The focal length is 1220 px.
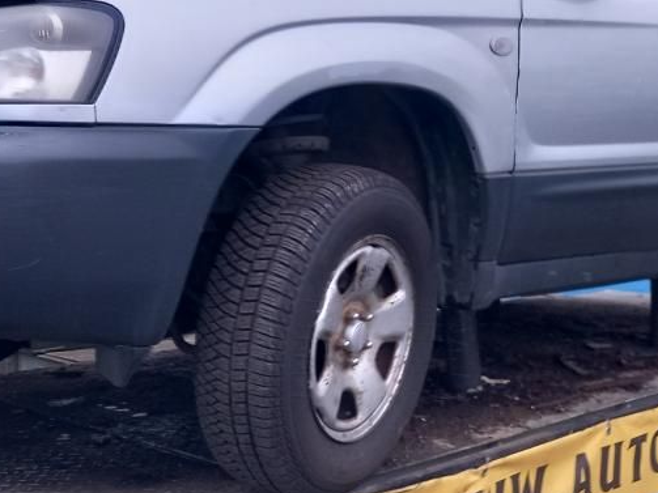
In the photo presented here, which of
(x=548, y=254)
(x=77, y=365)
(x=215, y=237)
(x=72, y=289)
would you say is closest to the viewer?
(x=72, y=289)

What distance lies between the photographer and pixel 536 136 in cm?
286

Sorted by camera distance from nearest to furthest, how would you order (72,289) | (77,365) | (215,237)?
(72,289)
(215,237)
(77,365)

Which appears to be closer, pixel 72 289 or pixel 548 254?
pixel 72 289

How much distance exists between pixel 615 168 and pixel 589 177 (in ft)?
0.37

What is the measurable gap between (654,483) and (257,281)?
4.75 ft

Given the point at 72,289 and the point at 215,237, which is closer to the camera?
the point at 72,289

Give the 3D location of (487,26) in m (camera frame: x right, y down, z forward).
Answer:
(0.36, -0.49, 2.73)

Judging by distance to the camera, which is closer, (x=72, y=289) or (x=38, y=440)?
(x=72, y=289)

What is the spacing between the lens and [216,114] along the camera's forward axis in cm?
218

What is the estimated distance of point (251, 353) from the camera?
2243 millimetres

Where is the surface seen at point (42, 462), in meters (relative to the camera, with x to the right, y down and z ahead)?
(-0.62, 0.47, 2.66)

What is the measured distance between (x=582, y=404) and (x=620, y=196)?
56 centimetres

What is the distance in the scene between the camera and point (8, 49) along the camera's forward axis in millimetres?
2168

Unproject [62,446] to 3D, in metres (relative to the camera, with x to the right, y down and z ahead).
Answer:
(-0.60, 0.45, 2.77)

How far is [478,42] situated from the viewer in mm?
2704

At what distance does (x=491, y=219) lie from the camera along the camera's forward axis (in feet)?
9.21

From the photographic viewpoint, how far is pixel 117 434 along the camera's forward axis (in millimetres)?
2880

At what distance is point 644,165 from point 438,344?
1.07m

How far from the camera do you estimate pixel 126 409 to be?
3.11 metres

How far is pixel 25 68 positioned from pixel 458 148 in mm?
1041

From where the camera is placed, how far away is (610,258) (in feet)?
10.5

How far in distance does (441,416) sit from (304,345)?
861 mm
